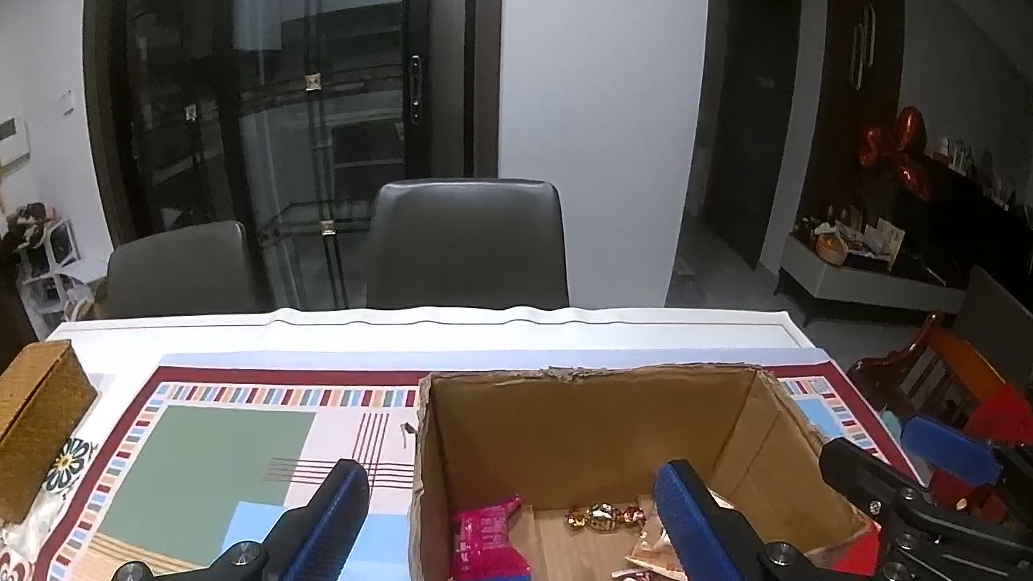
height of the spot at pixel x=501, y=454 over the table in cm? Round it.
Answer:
around 8 centimeters
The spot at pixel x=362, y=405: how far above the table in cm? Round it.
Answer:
around 0 centimeters
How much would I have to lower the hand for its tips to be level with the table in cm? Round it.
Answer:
around 21 centimeters
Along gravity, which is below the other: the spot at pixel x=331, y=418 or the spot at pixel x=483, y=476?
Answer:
the spot at pixel x=331, y=418
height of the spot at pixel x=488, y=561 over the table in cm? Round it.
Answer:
around 4 centimeters
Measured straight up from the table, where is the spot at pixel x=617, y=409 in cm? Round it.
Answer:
around 12 centimeters
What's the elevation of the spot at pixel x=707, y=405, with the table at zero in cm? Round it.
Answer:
around 12 centimeters
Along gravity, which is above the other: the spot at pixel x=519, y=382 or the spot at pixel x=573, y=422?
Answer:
the spot at pixel x=519, y=382
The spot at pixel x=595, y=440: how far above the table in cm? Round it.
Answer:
around 9 centimeters
